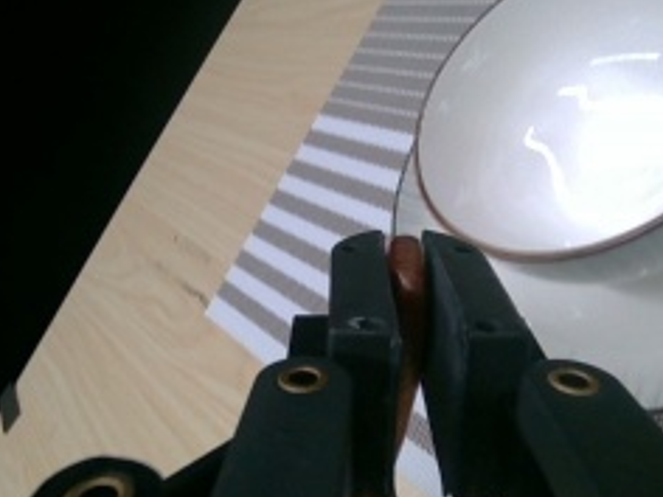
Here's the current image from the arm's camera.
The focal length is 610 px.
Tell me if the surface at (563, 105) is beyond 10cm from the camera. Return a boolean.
true
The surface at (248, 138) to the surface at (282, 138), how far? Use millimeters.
Somewhere around 40mm.
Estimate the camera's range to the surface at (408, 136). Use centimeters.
It's 33.8cm away.
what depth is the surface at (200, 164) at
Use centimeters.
The camera is 47.9cm from the surface at (200, 164).
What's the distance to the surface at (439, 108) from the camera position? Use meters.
I'd say 0.227m.
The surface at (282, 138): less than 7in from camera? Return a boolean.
false
